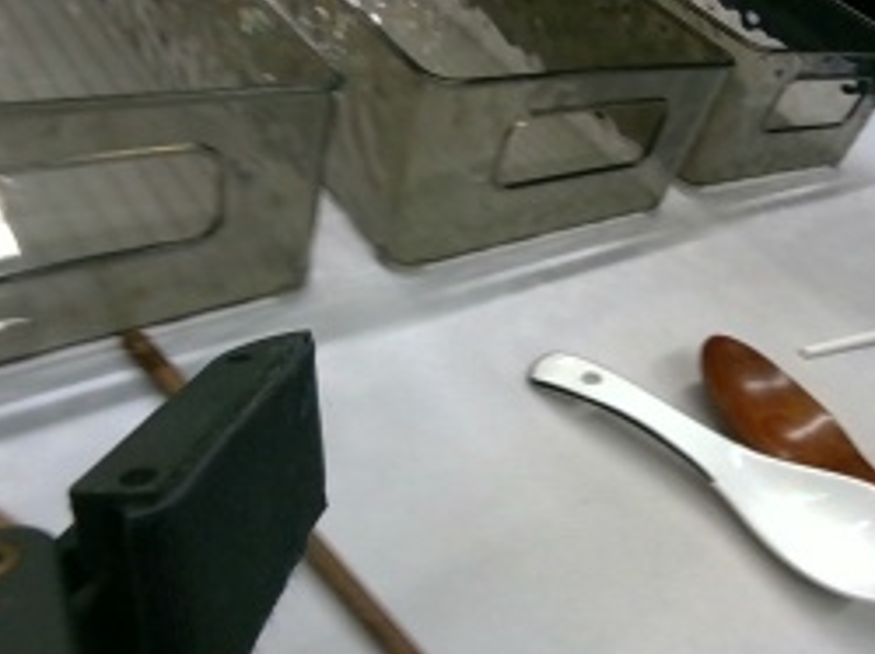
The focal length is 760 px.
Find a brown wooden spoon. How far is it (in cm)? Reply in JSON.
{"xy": [775, 417], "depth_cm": 25.1}
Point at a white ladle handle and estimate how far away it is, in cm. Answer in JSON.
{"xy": [565, 372], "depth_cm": 24.9}
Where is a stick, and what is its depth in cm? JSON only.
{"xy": [330, 571], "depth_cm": 18.2}
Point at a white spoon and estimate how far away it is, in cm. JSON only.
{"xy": [817, 515], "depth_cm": 23.0}
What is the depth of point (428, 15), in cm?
44.6
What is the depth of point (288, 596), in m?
0.18
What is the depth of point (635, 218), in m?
0.35
